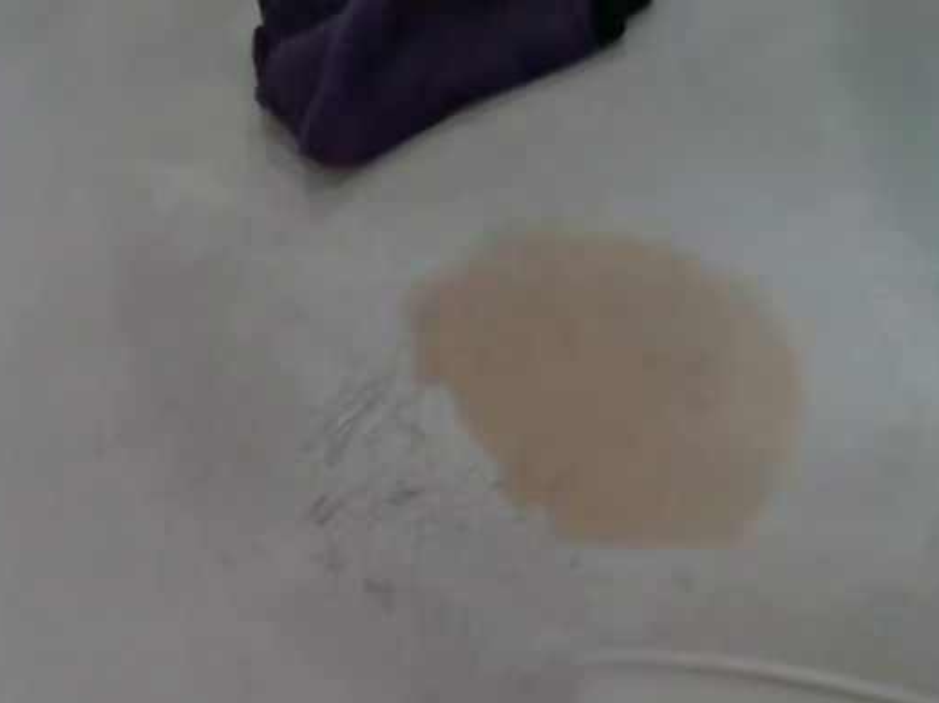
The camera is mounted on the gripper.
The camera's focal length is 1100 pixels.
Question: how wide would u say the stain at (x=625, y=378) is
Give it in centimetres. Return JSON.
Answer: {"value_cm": 10.3}

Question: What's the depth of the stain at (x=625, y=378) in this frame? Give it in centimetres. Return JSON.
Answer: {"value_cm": 31.0}

